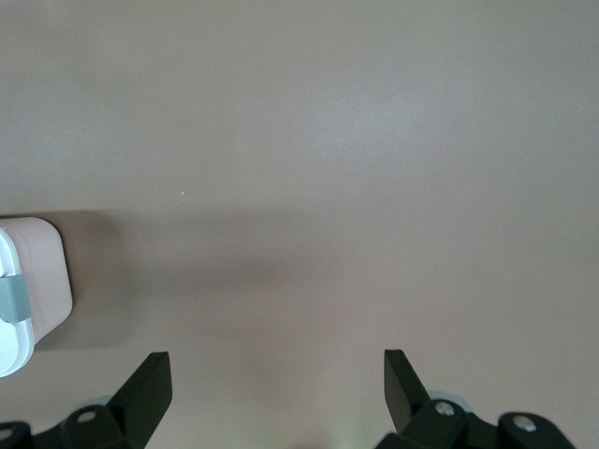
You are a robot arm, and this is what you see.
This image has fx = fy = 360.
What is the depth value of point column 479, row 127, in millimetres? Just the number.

571

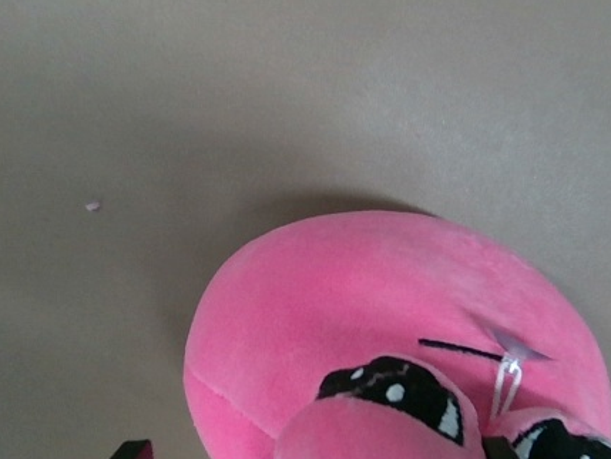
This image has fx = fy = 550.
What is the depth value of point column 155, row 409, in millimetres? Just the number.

318

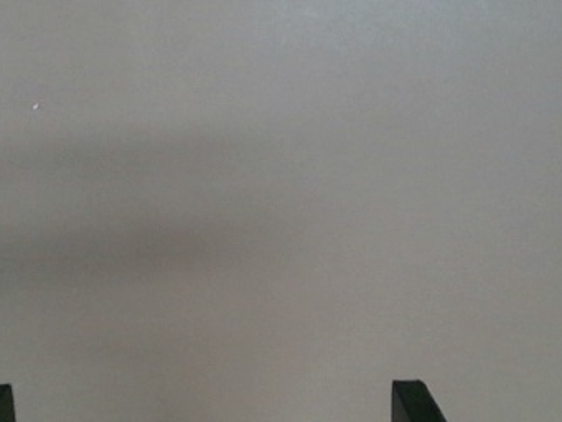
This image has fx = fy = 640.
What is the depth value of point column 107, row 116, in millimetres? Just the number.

597

